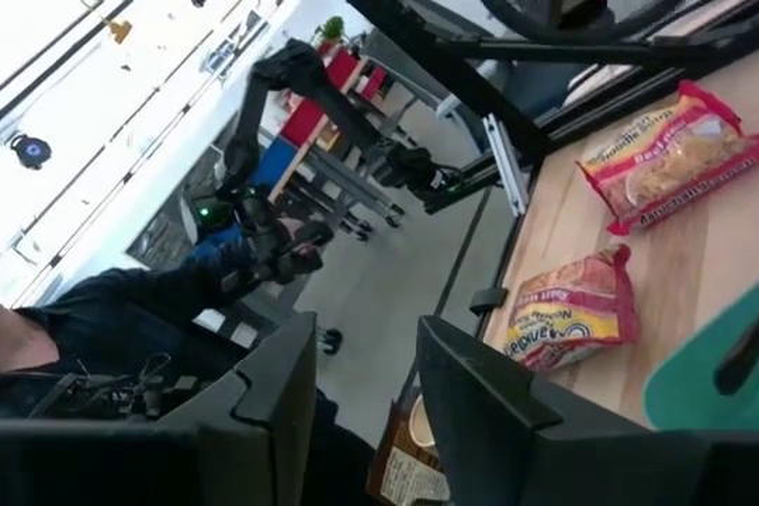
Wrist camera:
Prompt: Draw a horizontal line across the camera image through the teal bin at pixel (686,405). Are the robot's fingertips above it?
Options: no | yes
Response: yes

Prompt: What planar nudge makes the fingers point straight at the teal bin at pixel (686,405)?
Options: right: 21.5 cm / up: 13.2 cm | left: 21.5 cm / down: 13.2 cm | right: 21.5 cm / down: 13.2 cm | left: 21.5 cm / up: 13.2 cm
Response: right: 21.5 cm / down: 13.2 cm

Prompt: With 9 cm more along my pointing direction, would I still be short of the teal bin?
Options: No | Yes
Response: Yes

